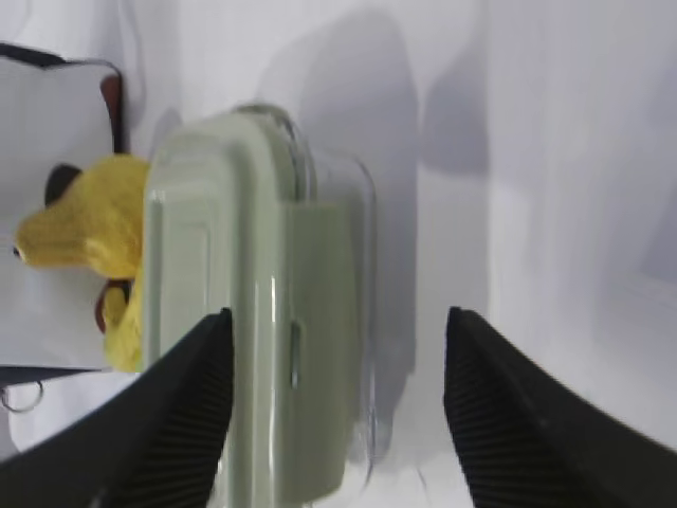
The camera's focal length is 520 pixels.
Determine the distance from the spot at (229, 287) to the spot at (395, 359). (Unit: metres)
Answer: about 0.072 m
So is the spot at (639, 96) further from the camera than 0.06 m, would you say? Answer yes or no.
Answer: yes
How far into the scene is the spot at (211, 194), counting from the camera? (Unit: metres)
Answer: about 0.167 m
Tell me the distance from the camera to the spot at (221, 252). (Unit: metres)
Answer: about 0.161 m
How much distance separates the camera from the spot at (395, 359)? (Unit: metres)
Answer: about 0.193 m
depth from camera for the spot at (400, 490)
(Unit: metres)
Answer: about 0.192 m
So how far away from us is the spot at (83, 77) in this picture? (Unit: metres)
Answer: about 0.386 m
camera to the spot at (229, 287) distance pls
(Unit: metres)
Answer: about 0.157 m
